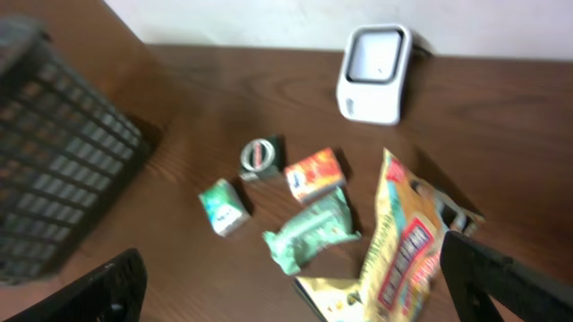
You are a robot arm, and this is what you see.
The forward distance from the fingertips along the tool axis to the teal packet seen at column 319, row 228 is 21.7 centimetres.
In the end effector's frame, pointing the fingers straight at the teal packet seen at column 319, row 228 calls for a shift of 4.2 centimetres right and 15.3 centimetres down.
